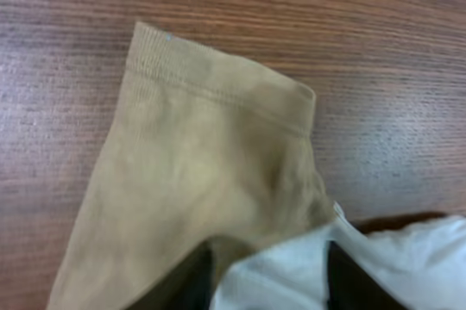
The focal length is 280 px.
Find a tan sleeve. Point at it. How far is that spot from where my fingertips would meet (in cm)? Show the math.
Where the fingertips would meet: pixel (268, 254), depth ~ 9.5 cm
Tan sleeve: pixel (204, 176), depth ~ 10.3 cm
Ahead = object depth - fingertip depth = 10.3 - 9.5 = 0.8 cm
Right of the fingertips ~ -2.3 cm
Down from the fingertips ~ -2.6 cm
Distance = sqrt(ahead**2 + right**2 + down**2) = sqrt(0.8**2 + (-2.3)**2 + (-2.6)**2) = 3.6 cm
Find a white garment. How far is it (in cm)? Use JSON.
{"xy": [454, 263], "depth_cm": 15.4}
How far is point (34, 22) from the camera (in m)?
0.09
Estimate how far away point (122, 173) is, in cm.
9.5
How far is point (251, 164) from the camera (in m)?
0.11
